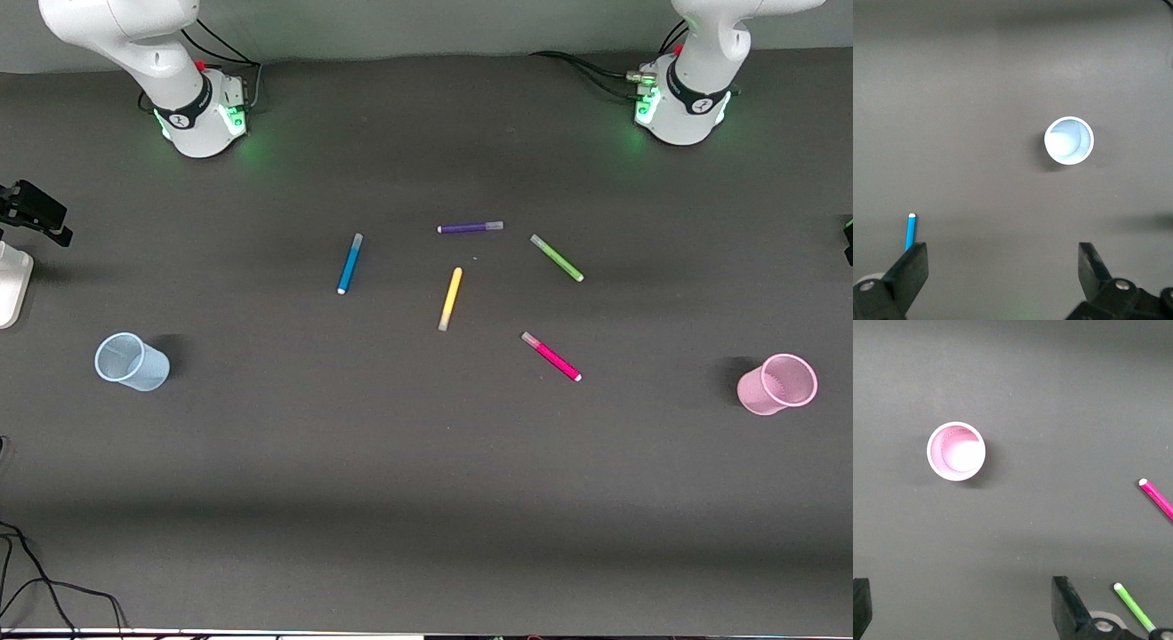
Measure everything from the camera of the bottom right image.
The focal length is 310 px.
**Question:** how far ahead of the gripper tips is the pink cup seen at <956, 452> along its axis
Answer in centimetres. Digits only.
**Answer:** 40.6

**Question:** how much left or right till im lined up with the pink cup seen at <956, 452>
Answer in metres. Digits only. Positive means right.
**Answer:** -0.036

